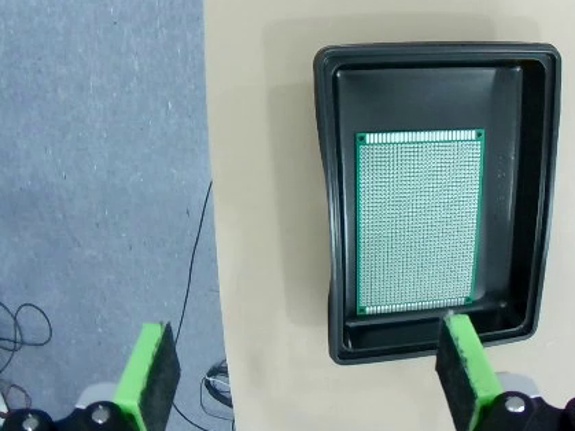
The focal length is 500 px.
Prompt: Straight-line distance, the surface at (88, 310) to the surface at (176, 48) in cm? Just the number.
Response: 77.6

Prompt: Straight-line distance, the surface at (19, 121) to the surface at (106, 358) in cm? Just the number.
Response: 73.6

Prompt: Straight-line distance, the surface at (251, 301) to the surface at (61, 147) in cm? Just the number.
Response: 107.5

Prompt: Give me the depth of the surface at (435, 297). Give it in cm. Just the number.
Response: 31.0

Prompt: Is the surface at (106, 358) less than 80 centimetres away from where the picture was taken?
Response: no

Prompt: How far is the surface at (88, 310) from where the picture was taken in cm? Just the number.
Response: 134.5

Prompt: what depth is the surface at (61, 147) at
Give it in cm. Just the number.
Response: 118.9

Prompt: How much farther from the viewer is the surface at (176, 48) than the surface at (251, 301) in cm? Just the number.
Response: 82.3

